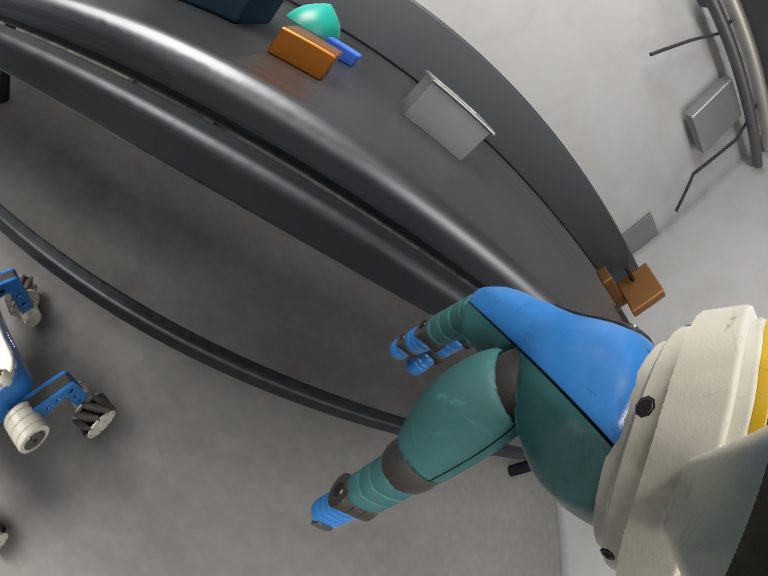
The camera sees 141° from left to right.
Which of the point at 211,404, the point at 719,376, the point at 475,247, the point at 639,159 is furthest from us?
the point at 639,159

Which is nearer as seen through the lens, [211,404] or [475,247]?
[475,247]

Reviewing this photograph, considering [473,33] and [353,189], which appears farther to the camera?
[473,33]

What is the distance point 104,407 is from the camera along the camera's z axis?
0.477 metres

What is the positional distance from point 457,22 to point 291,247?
127.7 cm

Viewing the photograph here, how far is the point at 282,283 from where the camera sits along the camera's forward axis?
3.878 ft

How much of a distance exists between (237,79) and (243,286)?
0.989 metres

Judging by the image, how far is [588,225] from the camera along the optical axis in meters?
1.075

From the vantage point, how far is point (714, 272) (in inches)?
46.35

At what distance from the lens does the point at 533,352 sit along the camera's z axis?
7.1 cm

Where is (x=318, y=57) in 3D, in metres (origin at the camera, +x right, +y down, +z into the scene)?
(-0.058, -0.203, 0.219)

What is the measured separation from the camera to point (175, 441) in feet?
2.070

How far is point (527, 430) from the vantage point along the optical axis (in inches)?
2.48

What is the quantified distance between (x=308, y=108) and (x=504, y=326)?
7.58 inches

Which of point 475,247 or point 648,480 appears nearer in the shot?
point 648,480

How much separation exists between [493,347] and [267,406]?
93.6 centimetres

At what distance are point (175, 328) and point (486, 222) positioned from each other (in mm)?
627

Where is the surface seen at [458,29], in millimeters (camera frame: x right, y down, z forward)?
(332, -1151, 1030)

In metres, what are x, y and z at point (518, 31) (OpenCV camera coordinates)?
(0.613, -1.170, 0.992)

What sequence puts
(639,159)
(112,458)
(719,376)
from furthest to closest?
1. (639,159)
2. (112,458)
3. (719,376)

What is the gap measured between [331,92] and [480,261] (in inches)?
7.97

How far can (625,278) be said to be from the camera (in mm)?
1130

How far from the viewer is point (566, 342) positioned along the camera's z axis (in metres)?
0.064
